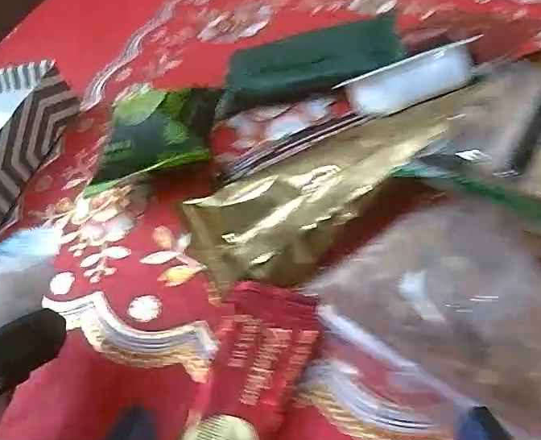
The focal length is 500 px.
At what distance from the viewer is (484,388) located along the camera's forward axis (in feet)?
0.376

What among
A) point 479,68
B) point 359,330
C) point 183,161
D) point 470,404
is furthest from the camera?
point 183,161

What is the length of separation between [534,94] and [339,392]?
112 millimetres

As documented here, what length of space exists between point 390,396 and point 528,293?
55mm

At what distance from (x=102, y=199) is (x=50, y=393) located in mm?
97

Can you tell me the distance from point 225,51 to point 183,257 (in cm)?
14.3

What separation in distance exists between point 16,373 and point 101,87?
22.0 centimetres

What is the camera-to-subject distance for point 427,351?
4.92 inches

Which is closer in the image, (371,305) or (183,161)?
(371,305)

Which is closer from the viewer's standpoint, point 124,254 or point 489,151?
point 489,151

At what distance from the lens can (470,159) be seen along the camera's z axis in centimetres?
12.4

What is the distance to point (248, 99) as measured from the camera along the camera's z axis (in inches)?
9.47

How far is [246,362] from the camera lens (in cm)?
15.0

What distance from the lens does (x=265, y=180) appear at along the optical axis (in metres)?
0.175

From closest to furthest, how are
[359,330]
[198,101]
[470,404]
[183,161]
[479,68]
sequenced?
[470,404], [359,330], [479,68], [183,161], [198,101]

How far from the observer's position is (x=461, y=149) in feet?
0.413

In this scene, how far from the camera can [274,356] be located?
0.150m

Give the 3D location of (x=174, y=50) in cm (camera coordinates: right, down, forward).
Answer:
(-6.2, -11.0, 30.3)

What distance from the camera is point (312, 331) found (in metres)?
0.154

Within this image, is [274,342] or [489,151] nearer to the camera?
[489,151]

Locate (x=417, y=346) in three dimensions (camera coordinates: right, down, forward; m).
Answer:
(0.040, 0.034, 0.127)

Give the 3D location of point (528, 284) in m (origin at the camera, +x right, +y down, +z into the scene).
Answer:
(0.068, 0.015, 0.117)

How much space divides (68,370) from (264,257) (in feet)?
0.306
